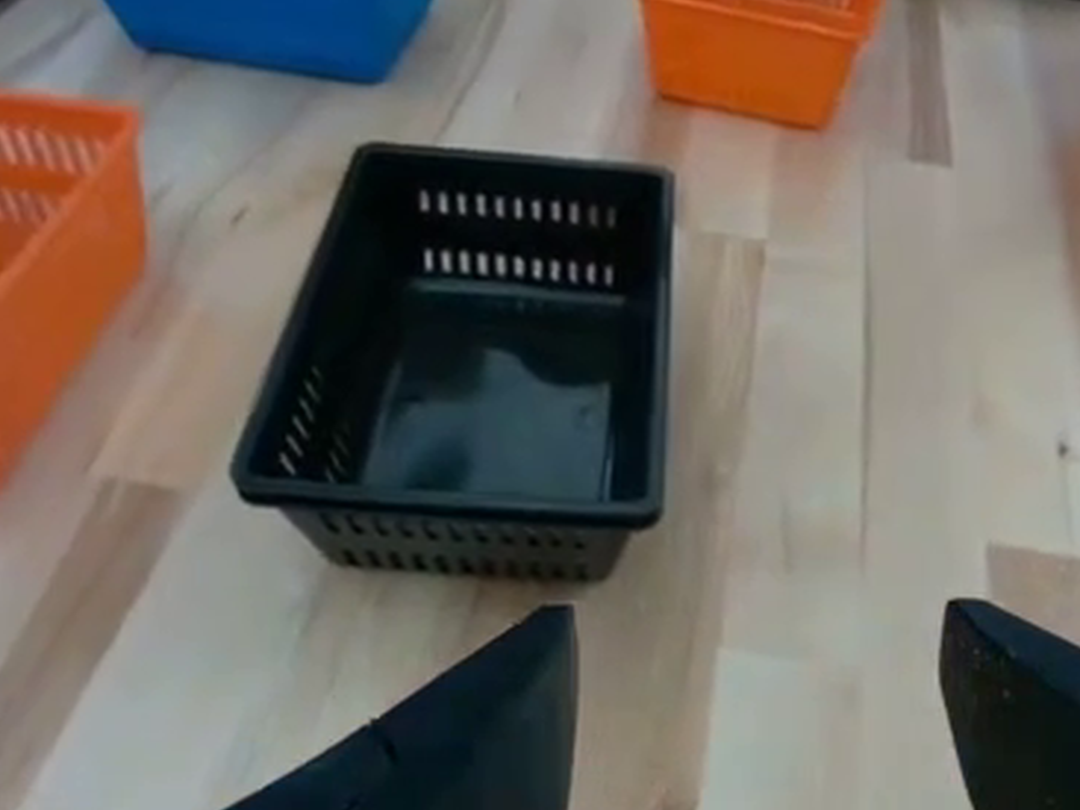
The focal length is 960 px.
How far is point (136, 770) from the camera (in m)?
0.252
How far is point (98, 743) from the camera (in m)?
0.256
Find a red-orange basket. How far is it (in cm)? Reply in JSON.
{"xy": [710, 16], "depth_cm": 43.4}
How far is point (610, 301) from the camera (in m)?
0.370
